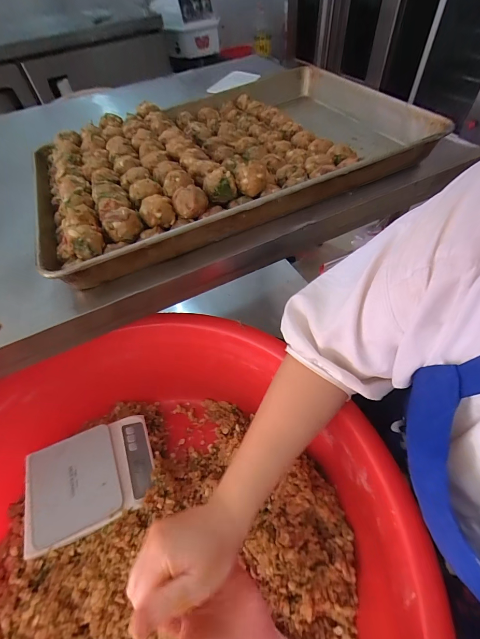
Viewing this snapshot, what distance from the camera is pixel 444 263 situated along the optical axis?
0.675 feet

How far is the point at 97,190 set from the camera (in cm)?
39.4

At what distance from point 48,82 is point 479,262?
2149 millimetres

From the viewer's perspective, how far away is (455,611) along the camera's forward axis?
0.962 ft

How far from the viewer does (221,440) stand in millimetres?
539

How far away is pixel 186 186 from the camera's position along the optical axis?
38.0 cm

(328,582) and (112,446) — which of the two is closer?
(328,582)

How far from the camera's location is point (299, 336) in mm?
328

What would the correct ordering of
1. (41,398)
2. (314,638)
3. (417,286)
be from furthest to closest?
(41,398)
(314,638)
(417,286)

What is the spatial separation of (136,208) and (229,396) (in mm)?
360

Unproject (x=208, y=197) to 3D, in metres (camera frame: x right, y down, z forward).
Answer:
(-0.041, -0.159, 0.384)

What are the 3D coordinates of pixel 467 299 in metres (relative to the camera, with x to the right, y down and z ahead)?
(0.155, -0.014, 0.200)

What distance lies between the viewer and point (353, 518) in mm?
376

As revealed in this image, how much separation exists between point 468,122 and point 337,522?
1.726 meters

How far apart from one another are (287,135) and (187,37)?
206.4 centimetres

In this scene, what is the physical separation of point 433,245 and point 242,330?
11.50 inches

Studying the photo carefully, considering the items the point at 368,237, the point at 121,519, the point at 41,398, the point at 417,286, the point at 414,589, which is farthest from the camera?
the point at 368,237

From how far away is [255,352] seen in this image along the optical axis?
0.455 metres

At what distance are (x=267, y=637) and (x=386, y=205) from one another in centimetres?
54.2

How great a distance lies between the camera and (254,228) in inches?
16.19

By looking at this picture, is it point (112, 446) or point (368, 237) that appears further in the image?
point (368, 237)

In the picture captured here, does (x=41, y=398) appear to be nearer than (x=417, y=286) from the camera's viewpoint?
No

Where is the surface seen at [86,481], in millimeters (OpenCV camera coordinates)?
(-237, 250, 454)
